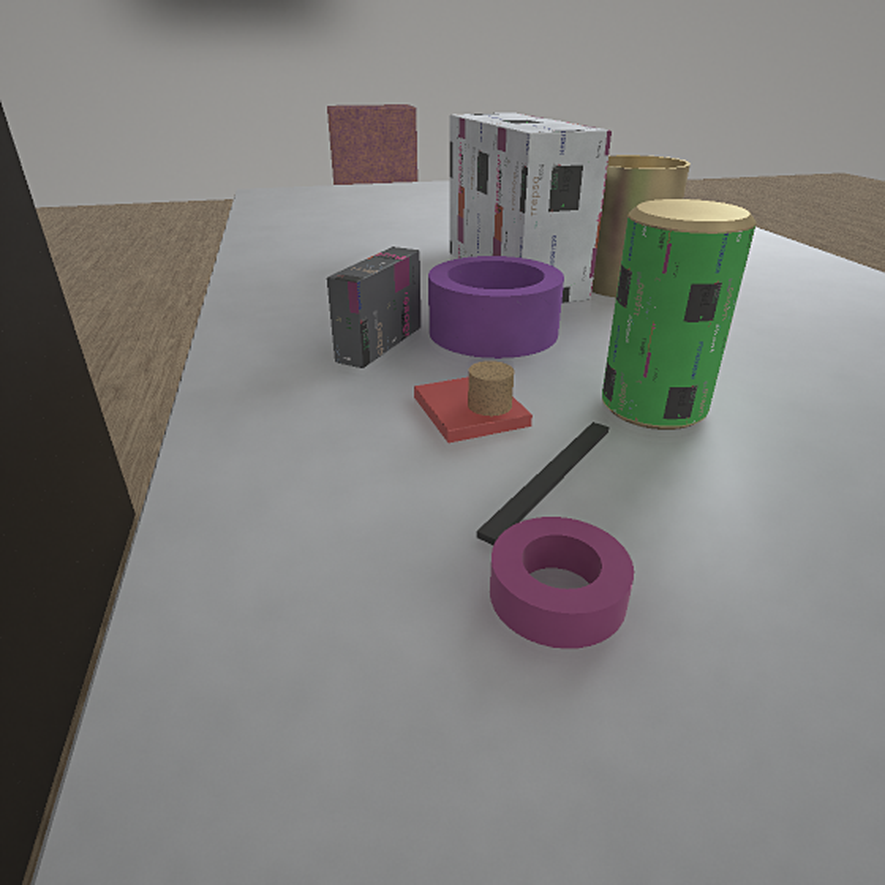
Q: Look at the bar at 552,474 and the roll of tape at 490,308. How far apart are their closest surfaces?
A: Approximately 0.11 m.
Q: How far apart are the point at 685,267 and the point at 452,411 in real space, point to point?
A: Approximately 0.15 m.
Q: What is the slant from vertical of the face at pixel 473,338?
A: Approximately 0 degrees.
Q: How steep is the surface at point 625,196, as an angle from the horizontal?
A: Approximately 89 degrees.
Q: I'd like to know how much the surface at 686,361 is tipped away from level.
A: Approximately 90 degrees.
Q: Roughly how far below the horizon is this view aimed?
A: Approximately 32 degrees.
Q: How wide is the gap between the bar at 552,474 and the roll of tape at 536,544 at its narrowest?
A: Approximately 0.01 m.
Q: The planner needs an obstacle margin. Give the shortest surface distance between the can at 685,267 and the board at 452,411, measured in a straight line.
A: Approximately 0.05 m.
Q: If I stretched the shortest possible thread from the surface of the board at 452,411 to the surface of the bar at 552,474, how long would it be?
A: Approximately 0.03 m.
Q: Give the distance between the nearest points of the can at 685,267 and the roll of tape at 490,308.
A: Approximately 0.07 m.
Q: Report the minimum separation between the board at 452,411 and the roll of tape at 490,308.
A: Approximately 0.04 m.
